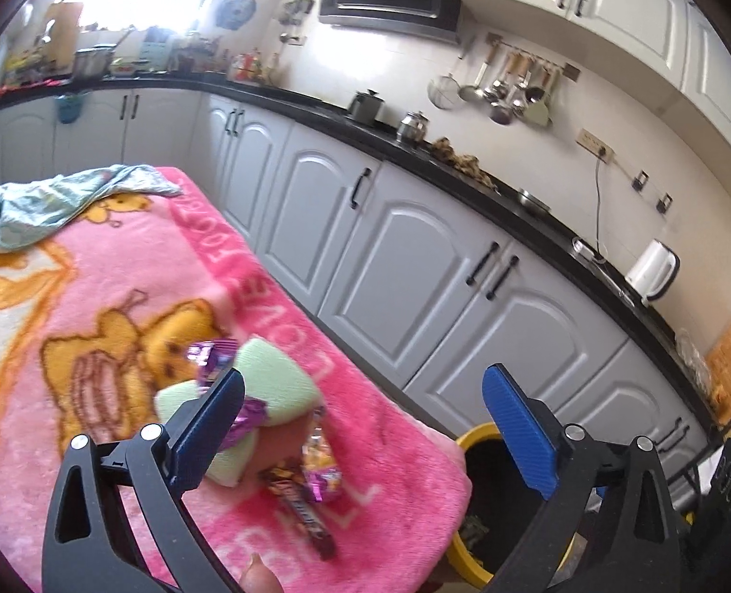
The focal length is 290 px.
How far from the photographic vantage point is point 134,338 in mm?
213

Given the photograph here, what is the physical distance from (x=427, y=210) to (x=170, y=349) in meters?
0.654

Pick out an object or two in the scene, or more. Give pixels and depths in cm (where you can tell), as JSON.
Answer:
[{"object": "pale green sponge", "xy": [269, 380], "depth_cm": 21.6}, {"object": "pink blanket", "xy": [121, 284], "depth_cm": 24.6}, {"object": "green cloth", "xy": [40, 203]}, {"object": "brown chocolate bar wrapper", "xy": [303, 508], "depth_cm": 16.9}, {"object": "pink wrapper", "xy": [322, 465], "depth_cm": 19.1}, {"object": "white kettle", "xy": [653, 272]}]

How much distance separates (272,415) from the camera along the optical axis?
20.0cm

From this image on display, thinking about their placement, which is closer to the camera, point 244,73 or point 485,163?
point 485,163

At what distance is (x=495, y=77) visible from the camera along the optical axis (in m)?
0.898

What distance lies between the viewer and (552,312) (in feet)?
1.963

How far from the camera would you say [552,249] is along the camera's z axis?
0.550 meters

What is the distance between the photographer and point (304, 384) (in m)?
0.237

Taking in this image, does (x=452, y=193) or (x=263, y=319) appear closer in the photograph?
(x=263, y=319)

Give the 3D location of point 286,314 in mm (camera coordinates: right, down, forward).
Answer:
(-92, 21, 333)

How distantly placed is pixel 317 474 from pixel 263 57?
7.316ft

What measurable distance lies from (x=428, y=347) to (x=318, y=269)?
445 millimetres

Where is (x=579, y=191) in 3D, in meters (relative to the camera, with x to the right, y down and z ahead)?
(0.844, -0.406, 0.876)

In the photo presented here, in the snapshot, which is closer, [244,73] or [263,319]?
[263,319]

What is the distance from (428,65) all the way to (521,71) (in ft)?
1.430

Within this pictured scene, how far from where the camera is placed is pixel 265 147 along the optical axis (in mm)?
982

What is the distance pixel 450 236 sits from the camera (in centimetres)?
70.2
